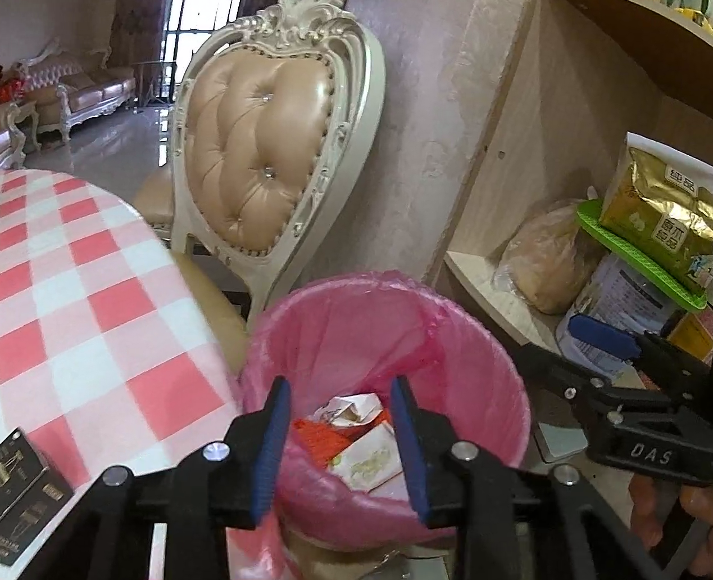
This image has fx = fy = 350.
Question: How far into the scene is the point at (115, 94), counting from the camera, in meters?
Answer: I'd say 3.096 meters.

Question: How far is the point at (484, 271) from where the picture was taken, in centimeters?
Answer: Somewhere near 40.1 centimeters.

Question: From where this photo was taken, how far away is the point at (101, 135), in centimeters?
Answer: Maybe 282.9 centimeters.

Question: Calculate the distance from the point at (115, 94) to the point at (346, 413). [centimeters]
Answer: About 487.4 centimeters, straight-line.

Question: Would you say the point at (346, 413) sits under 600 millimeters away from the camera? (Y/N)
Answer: Y.

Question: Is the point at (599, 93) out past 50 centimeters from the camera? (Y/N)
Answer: N.

